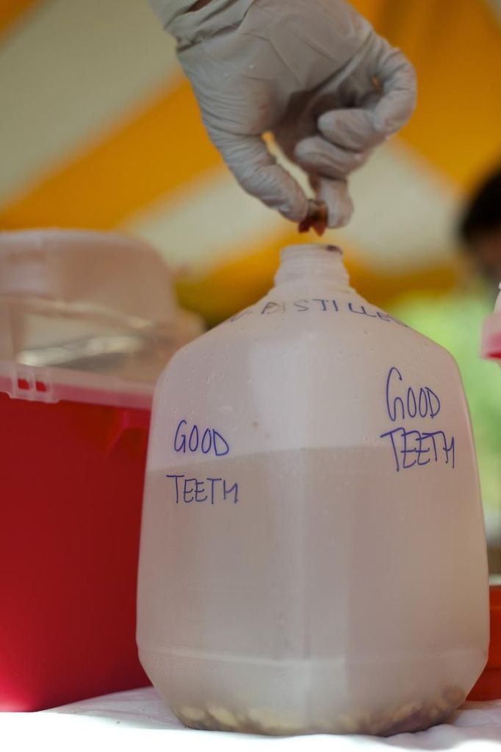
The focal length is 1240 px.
Please determine how far apart the jug neck at 312,265 and the plastic gallon jug at 314,520 are. (Unit: centimeters)
Answer:
16.1
Need depth of the jug neck at 312,265 from the camera. (Unit: centimeters)
Answer:
71.0
From where this photo was taken, how far away is the plastic gallon jug at 314,520 (centimeters)?
Answer:
62.3
How far away from the viewer does pixel 239,92 sit (centimeters)?
Answer:
74.0
Please compute the straight-line distance between pixel 239,92 and pixel 172,462. (Unit: centimeters)
Answer:
22.8
Distance between pixel 235,535 and pixel 338,213 please
(Unit: centimeters)
Answer:
23.6
I'm checking: pixel 172,462 further than 110 cm from the camera? Write 1 for yes and 0 for no.
Answer:
0
If you measured from the camera, would pixel 338,213 or pixel 235,535 be closer?
Answer:
pixel 235,535
